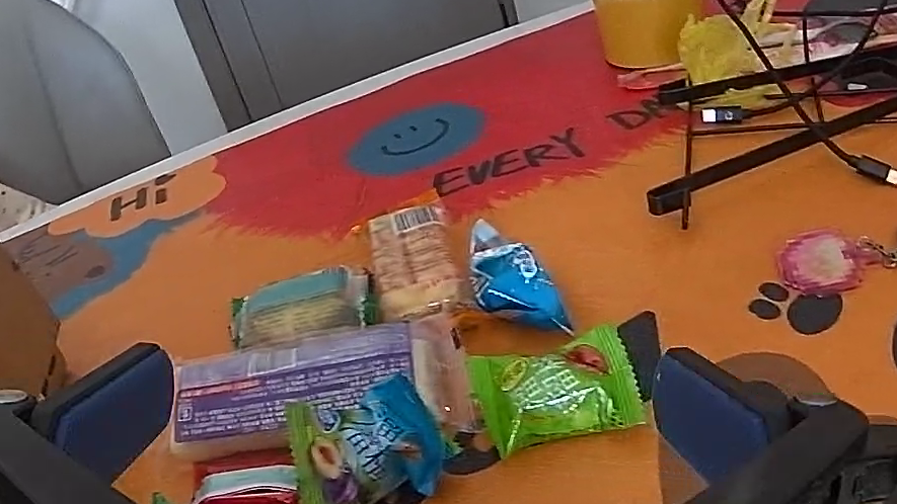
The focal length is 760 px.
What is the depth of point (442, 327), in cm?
30.4
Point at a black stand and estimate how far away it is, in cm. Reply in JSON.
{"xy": [794, 131], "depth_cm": 38.1}
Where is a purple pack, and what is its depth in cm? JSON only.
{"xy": [286, 383], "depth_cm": 28.9}
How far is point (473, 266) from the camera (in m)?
0.32
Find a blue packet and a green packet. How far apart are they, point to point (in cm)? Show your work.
Blue packet: at (513, 280), depth ≈ 30.7 cm
Green packet: at (553, 393), depth ≈ 25.1 cm
Difference in the image plane ≈ 3.3 cm
Depth difference = 30.7 − 25.1 = 5.6 cm
Straight-line distance = √(difference in the image plane² + depth difference²) = √(3.3² + 5.6²) = 6.5 cm
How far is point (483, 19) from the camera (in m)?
2.12
